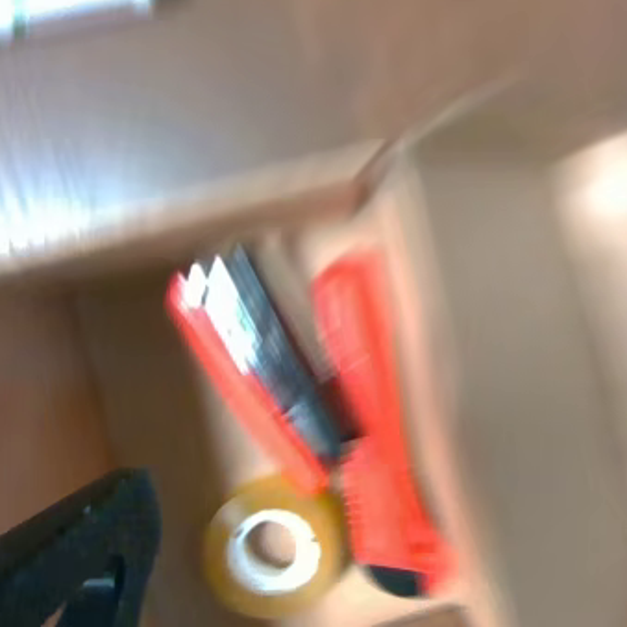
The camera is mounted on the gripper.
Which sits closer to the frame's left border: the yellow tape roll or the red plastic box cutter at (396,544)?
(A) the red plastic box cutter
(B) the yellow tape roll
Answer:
(B) the yellow tape roll
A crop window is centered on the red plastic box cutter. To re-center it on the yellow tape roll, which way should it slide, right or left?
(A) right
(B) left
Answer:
(B) left
